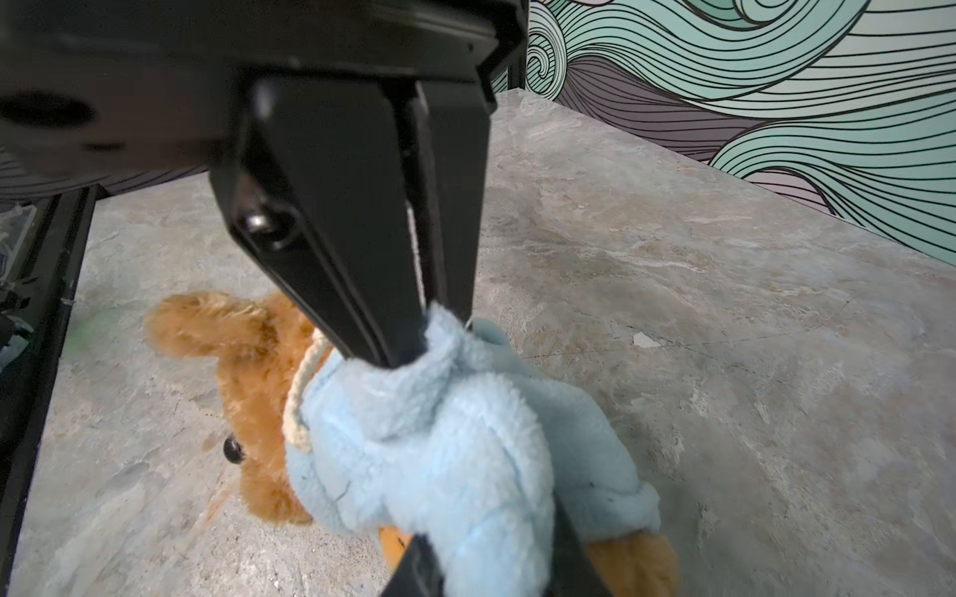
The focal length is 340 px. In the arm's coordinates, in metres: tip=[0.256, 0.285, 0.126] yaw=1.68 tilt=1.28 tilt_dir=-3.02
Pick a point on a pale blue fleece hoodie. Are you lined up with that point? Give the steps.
Pale blue fleece hoodie: at (439, 439)
Going straight down, the gripper lands at: (487, 485)
Error right in the image ~ -0.009 m
Error up in the image ~ -0.003 m
Image right, in the arm's axes = (cos(yaw), sin(yaw)) = (cos(1.68), sin(1.68)) = (-0.109, 0.994)
Image up, in the arm's axes = (-sin(yaw), cos(yaw)) = (-0.994, -0.109)
Move = error right * image right + error up * image up = -0.009 * (-0.109, 0.994) + (-0.003) * (-0.994, -0.109) = (0.004, -0.009) m
Target = tip + move = (0.256, 0.285) + (0.004, -0.009) = (0.260, 0.276) m
Length of the move = sqrt(0.004**2 + (-0.009)**2) = 0.010 m
Lined up (within 0.02 m)? 0.010 < 0.02, so yes
